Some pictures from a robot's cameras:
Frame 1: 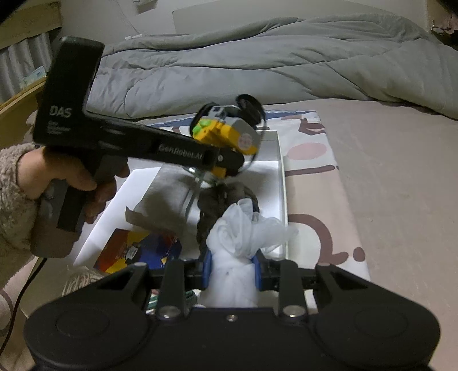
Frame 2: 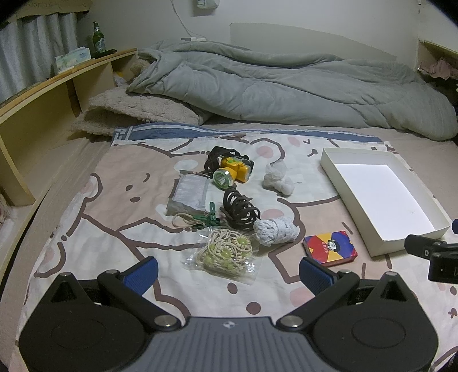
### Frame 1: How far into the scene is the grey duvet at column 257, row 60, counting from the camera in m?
0.485

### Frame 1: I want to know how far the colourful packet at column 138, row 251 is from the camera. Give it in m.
0.199

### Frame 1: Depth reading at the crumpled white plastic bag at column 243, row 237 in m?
0.122

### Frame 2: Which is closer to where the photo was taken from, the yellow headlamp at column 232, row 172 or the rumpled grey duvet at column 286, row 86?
yellow headlamp

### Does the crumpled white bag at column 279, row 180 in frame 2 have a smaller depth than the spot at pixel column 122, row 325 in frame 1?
no

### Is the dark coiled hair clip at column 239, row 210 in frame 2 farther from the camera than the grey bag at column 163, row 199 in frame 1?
yes

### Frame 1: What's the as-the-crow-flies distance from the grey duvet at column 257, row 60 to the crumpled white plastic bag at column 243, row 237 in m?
0.540

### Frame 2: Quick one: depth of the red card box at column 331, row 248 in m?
0.339

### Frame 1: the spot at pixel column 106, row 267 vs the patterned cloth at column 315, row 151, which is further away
patterned cloth at column 315, row 151

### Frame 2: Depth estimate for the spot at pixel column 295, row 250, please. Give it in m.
0.356

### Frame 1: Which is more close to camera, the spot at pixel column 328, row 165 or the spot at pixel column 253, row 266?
spot at pixel column 253, row 266

